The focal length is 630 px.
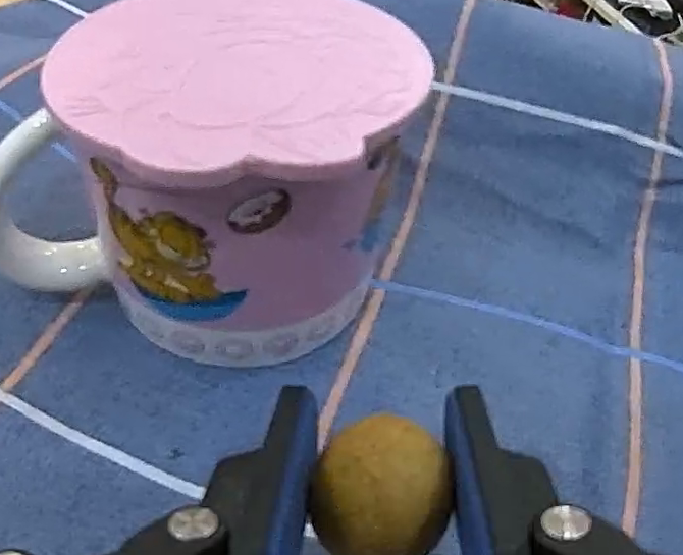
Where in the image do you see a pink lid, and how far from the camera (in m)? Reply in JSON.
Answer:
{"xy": [240, 89], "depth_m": 0.137}

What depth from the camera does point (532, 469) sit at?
93mm

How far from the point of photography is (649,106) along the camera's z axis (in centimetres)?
22.2

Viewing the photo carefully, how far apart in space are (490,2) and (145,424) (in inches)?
8.52

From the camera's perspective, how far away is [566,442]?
0.17 m

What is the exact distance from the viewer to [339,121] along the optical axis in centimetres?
13.2

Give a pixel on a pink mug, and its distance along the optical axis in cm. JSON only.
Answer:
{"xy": [234, 267], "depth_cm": 14.8}

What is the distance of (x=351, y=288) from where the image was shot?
0.18 metres

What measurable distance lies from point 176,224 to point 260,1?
0.08 metres

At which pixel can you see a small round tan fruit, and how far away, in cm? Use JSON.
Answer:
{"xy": [384, 493], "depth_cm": 10.0}

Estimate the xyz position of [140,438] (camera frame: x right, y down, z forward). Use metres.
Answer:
(-0.055, 0.044, 0.159)

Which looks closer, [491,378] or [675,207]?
[491,378]

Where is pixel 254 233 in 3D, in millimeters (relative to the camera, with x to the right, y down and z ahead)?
(-20, -10, 140)

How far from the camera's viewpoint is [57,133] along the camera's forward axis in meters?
0.15

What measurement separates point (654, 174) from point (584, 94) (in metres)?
0.04

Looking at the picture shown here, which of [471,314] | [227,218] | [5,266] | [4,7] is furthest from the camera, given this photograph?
[4,7]

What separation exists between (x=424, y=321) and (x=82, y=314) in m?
0.11

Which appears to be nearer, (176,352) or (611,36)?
(176,352)

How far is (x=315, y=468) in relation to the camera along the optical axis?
10.8cm

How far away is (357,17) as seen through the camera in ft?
0.56
